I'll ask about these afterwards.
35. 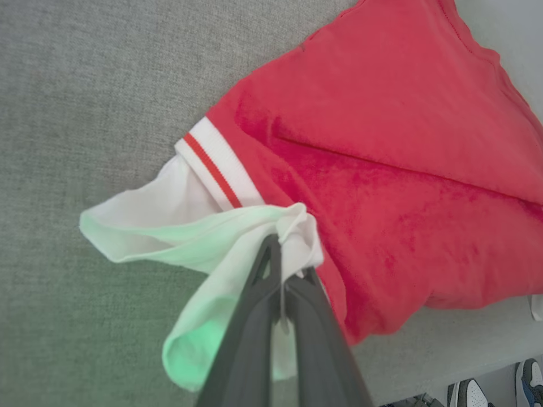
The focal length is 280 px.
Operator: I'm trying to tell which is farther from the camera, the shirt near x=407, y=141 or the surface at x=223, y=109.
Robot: shirt near x=407, y=141
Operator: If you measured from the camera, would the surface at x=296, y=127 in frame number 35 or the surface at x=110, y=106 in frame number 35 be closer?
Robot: surface at x=110, y=106 in frame number 35
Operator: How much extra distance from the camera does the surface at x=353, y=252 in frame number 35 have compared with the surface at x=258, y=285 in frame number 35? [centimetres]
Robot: 6.7
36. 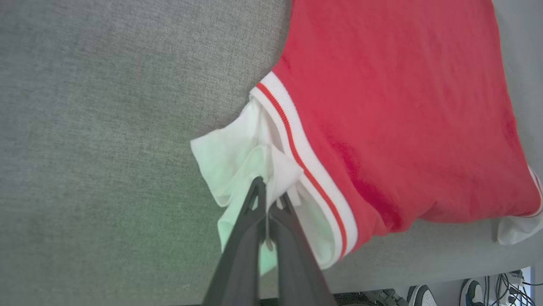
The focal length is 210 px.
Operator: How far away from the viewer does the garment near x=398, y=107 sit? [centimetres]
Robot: 18.3
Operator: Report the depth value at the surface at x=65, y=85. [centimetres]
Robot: 9.9
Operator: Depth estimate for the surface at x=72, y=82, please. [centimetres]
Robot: 10.0
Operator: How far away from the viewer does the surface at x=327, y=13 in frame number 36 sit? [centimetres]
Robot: 15.1
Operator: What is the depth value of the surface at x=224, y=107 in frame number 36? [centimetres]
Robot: 12.8
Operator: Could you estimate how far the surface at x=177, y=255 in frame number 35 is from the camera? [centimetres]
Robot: 11.2
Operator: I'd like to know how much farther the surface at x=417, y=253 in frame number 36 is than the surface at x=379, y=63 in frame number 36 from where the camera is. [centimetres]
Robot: 4.3
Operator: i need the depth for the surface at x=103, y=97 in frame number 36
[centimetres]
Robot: 10.6
